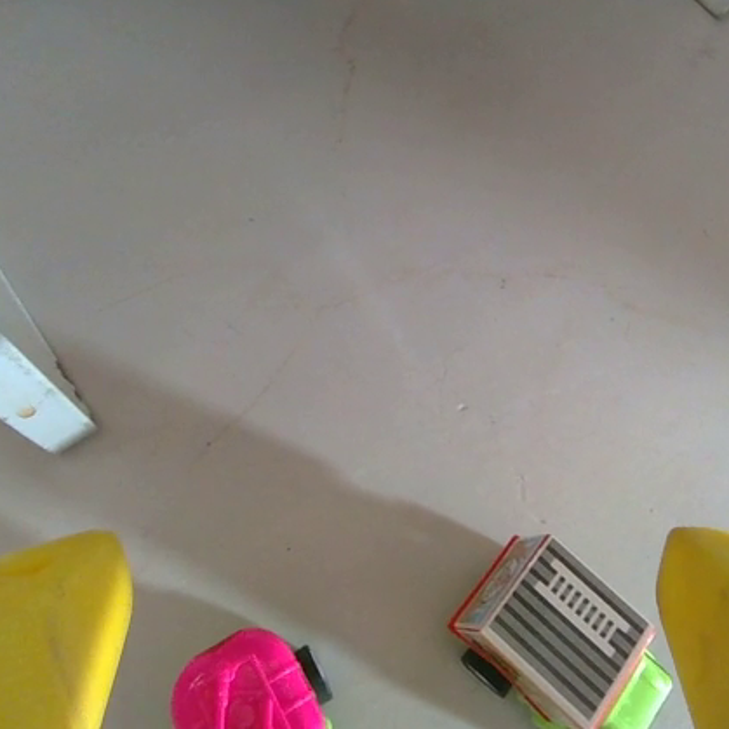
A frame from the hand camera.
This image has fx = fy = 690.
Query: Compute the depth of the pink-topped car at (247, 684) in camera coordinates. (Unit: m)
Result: 0.129 m
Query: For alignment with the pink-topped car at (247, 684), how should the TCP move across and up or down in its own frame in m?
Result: left 0.027 m, down 0.048 m
